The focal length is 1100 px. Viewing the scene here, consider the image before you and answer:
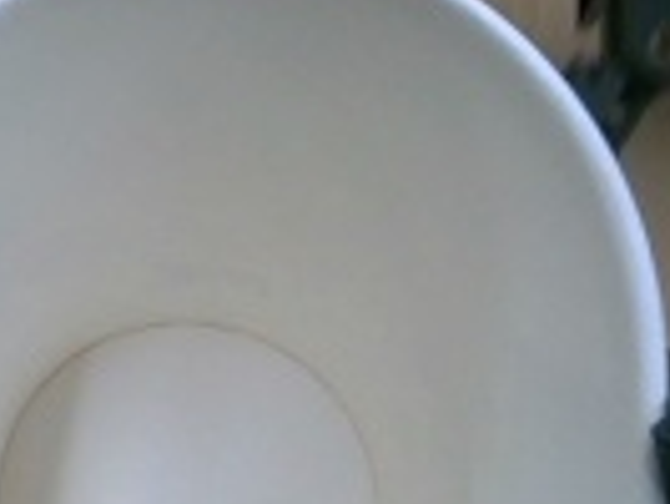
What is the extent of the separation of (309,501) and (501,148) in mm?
62

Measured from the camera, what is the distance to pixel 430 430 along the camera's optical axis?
126 millimetres

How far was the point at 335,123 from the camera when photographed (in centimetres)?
10.9

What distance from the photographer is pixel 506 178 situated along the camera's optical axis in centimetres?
10.2

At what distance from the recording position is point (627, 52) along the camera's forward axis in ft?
0.645

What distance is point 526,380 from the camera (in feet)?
0.343

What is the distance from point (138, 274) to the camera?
0.138m

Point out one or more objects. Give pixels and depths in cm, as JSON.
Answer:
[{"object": "white paper cup", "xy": [229, 461], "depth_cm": 14.6}]

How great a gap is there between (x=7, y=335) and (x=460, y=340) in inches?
2.03

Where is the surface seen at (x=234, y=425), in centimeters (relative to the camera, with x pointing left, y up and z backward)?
(1.4, -2.3, -14.8)

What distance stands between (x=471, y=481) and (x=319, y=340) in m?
0.034

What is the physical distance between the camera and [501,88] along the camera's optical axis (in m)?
0.098

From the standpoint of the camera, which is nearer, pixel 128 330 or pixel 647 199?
pixel 128 330

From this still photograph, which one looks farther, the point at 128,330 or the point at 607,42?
the point at 607,42

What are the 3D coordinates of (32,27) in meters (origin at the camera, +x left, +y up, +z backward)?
(0.026, 0.019, -0.092)

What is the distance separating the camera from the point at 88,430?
14.6 cm

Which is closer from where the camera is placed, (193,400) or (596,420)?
(596,420)
